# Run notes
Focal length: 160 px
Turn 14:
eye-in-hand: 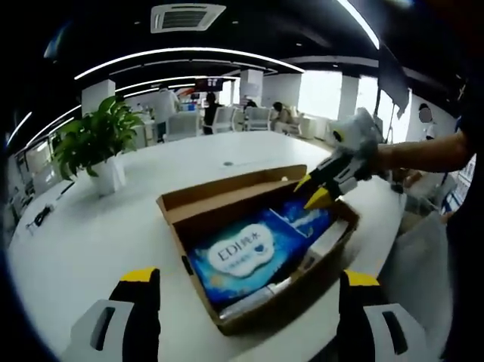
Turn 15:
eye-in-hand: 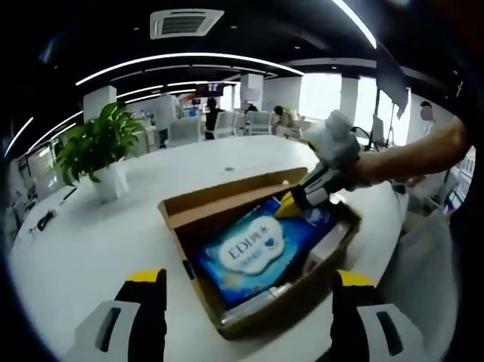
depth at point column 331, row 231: 250 mm
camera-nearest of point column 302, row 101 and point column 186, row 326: Point column 186, row 326
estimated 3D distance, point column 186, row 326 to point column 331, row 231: 280 mm
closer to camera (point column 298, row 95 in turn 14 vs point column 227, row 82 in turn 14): Point column 298, row 95 in turn 14
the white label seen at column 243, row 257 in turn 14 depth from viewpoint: 229 mm
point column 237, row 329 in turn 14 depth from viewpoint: 164 mm
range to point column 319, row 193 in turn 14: 244 mm
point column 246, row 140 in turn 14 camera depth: 957 mm
